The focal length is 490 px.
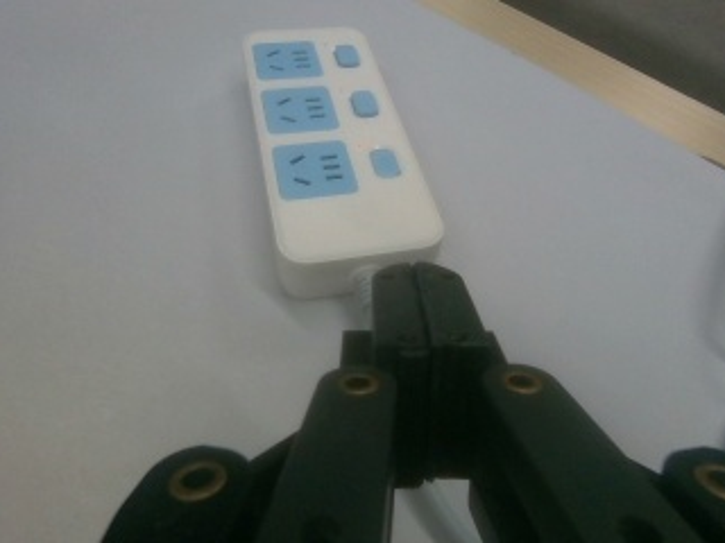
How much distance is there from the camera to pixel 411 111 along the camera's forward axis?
0.972 feet

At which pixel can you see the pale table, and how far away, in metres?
(60, 340), 0.197 metres

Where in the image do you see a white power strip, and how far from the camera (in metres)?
(343, 159), 0.225 metres

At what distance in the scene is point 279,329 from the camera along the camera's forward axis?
0.685 ft

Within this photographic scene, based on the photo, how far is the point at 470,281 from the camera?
0.755 ft

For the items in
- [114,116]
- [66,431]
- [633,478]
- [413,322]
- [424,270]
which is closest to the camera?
[633,478]

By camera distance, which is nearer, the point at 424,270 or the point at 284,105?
the point at 424,270

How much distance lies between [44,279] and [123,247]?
3.4 cm

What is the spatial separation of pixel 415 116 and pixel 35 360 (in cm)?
22.8

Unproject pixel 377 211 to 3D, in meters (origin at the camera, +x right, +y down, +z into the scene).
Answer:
(0.006, -0.026, 0.210)

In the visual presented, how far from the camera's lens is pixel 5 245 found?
0.220m

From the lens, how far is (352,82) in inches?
10.22

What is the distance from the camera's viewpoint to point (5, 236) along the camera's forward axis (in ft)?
0.728

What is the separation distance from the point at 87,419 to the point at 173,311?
51mm

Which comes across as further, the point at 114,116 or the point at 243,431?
the point at 114,116

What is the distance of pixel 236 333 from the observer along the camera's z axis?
0.675 ft

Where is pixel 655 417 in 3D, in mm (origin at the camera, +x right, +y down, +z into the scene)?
(121, 60, 200)

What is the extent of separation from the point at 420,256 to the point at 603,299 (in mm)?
95

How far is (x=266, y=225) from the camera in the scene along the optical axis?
23.9 centimetres

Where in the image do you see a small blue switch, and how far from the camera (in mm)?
(365, 107), 247 mm
